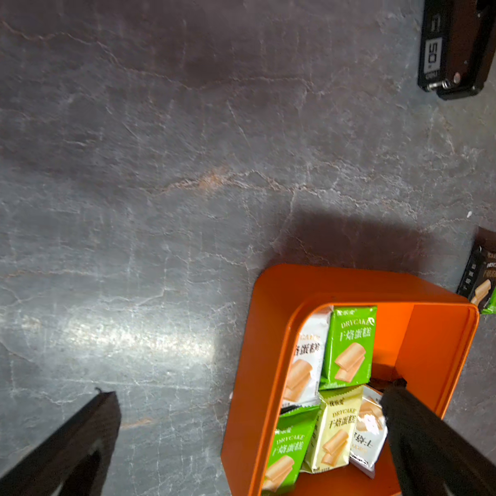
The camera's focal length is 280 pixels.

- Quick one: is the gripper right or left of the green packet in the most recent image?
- left
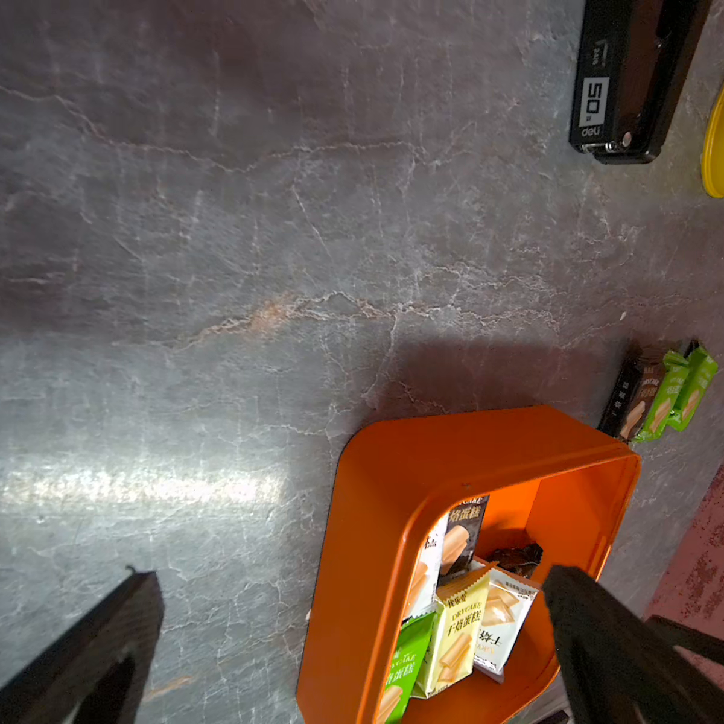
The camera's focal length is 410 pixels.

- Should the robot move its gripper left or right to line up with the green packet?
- right
